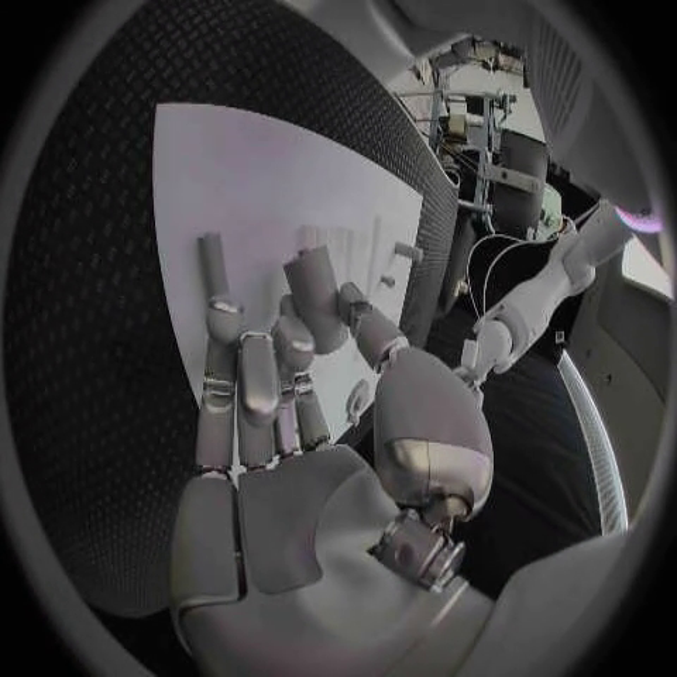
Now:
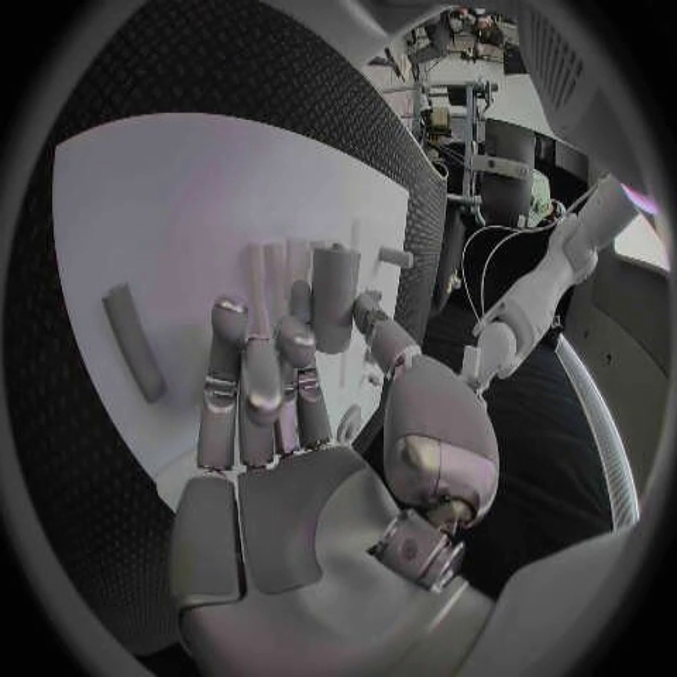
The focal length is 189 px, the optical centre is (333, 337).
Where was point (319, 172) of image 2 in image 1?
[354, 176]
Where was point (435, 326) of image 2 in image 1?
[440, 328]
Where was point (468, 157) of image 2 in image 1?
[482, 166]
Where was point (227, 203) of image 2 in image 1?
[290, 191]
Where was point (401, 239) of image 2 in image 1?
[414, 237]
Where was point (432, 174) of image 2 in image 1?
[444, 181]
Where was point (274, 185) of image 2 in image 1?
[323, 182]
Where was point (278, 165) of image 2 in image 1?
[326, 168]
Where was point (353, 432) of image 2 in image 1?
[361, 404]
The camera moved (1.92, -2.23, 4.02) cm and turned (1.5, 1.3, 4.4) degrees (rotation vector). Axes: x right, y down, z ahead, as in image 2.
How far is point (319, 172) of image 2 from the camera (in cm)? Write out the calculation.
Same point in image 1: (354, 176)
Lens distortion: too large to triangulate
Depth ≈ 13.3 cm
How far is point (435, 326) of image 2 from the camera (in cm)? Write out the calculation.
Same point in image 1: (440, 328)
Lens distortion: too large to triangulate
Depth ≈ 197.1 cm
